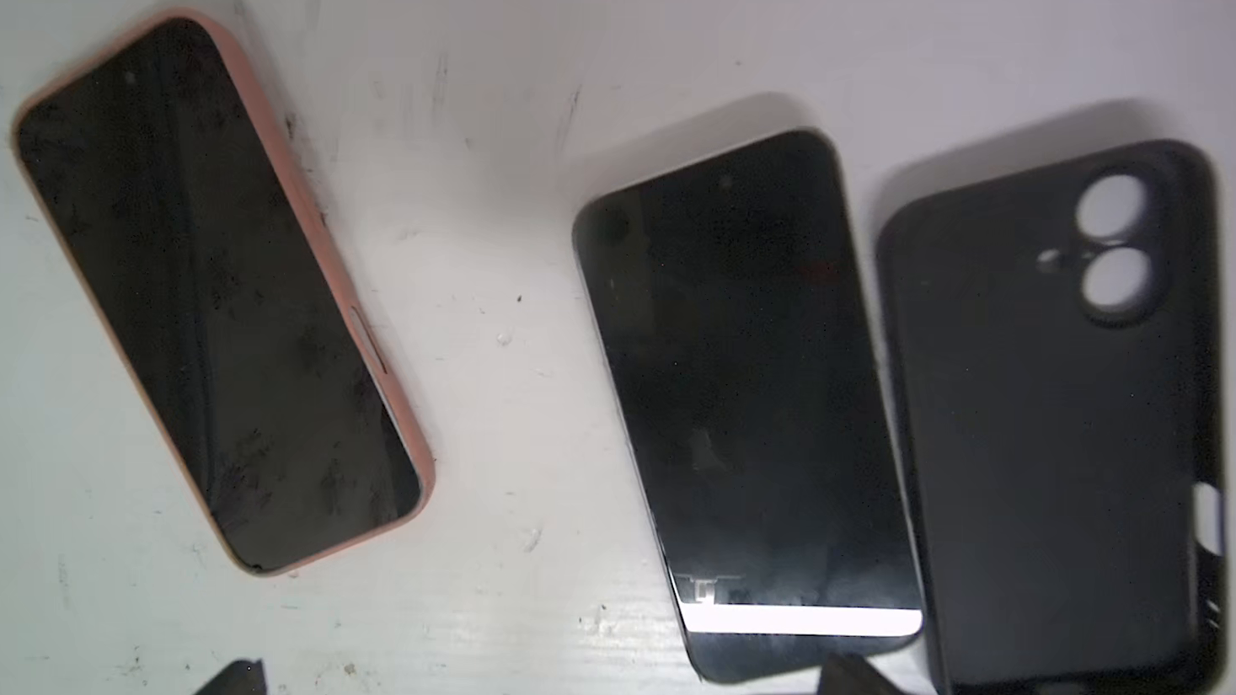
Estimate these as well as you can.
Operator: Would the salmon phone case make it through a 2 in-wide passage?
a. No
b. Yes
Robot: a
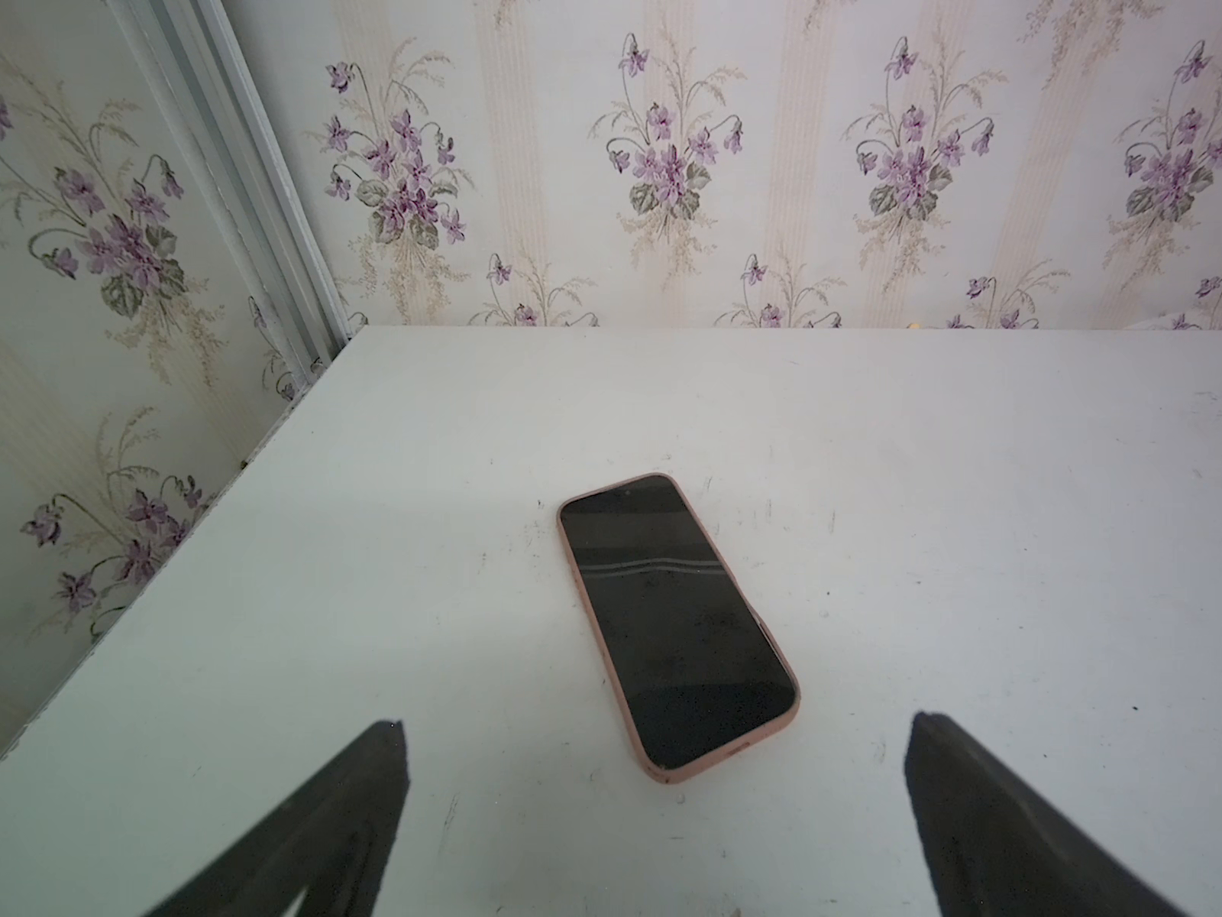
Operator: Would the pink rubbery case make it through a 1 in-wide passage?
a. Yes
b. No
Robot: b
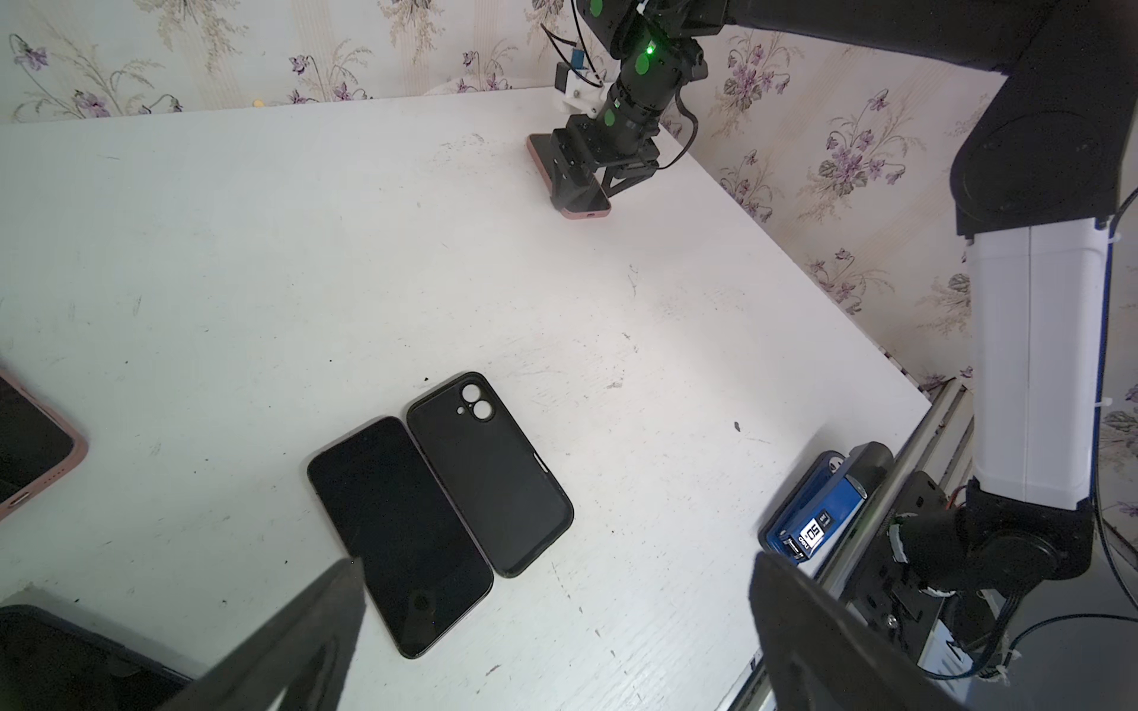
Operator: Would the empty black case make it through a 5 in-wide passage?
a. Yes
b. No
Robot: a
